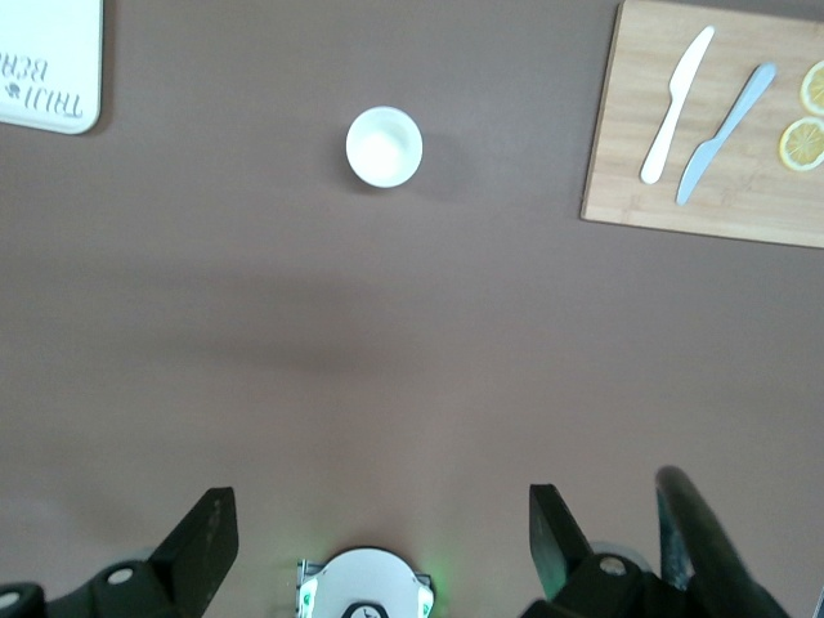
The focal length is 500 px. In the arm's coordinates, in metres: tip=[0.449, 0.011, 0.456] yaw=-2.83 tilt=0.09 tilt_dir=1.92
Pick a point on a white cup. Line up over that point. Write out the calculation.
White cup: pixel (384, 142)
Going straight down, the gripper lands at: (400, 284)
Error right in the picture ≈ -0.014 m
Error up in the picture ≈ 0.160 m
Picture right, in the arm's axes = (cos(yaw), sin(yaw)) = (cos(-2.83), sin(-2.83)) = (-0.952, -0.307)
Picture up, in the arm's axes = (-sin(yaw), cos(yaw)) = (0.307, -0.952)
Move = error right × picture right + error up × picture up = -0.014 × (-0.952, -0.307) + 0.160 × (0.307, -0.952) = (0.062, -0.148) m
Target = tip + move = (0.449, 0.011) + (0.062, -0.148) = (0.511, -0.137) m
Length of the move = √(0.062² + (-0.148)²) = 0.160 m
Lined up to begin with (within 0.02 m)? 0.160 ≥ 0.02, so no
